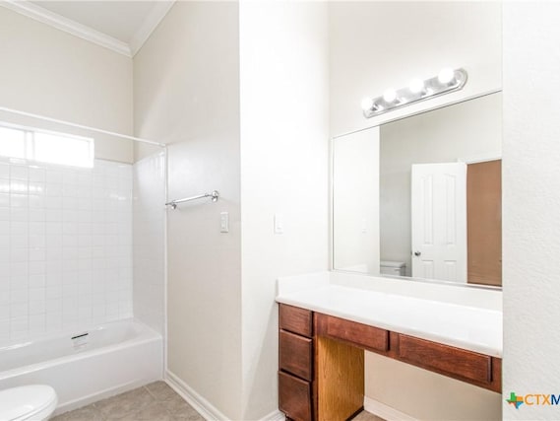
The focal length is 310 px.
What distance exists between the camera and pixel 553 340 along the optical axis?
62 cm

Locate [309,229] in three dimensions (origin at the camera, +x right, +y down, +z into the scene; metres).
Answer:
(0.20, 0.13, 2.09)

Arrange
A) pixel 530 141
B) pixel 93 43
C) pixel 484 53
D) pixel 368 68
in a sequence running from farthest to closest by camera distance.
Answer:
pixel 93 43, pixel 368 68, pixel 484 53, pixel 530 141

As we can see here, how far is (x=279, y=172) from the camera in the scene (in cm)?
191

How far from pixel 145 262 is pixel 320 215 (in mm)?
1642

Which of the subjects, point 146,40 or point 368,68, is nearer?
point 368,68

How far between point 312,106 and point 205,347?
68.7 inches

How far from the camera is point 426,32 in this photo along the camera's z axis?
176 cm

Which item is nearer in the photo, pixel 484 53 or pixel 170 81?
pixel 484 53

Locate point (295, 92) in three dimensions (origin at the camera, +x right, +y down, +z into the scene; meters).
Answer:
(0.10, -0.77, 2.02)

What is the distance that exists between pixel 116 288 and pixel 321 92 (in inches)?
98.2

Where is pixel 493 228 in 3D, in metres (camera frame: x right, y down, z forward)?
(1.05, 0.09, 1.54)

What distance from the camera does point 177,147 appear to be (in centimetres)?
230

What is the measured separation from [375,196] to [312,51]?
1087 millimetres

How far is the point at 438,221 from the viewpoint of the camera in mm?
1747

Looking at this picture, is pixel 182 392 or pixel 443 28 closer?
pixel 443 28

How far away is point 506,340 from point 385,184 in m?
1.38

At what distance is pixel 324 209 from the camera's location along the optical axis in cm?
222

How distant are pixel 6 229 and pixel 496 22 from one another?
11.2 ft

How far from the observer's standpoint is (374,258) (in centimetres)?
201

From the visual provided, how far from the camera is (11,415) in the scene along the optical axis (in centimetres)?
140

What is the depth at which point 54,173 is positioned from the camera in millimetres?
2580

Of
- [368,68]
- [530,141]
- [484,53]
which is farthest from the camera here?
[368,68]
